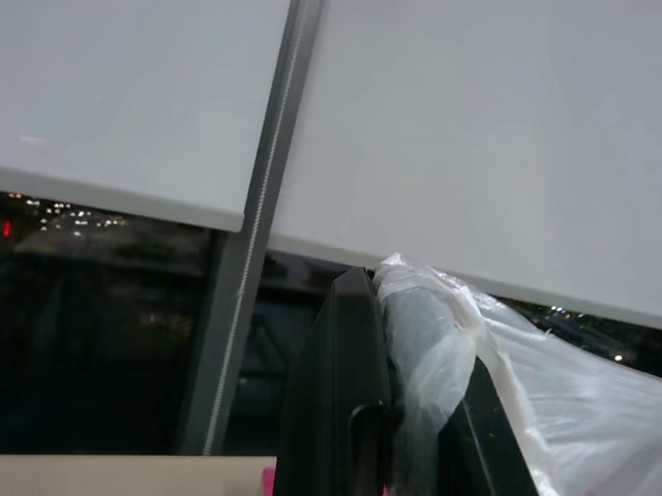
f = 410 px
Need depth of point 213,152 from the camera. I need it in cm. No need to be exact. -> I'd estimate 61 centimeters.
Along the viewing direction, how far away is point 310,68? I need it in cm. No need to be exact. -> 65 centimeters or so.
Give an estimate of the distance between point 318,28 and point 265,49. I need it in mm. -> The distance is about 96 millimeters.
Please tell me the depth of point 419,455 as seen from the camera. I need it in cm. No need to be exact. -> Somewhere near 6 centimeters.
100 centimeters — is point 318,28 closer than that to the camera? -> yes
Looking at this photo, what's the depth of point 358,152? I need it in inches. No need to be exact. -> Close to 28 inches.
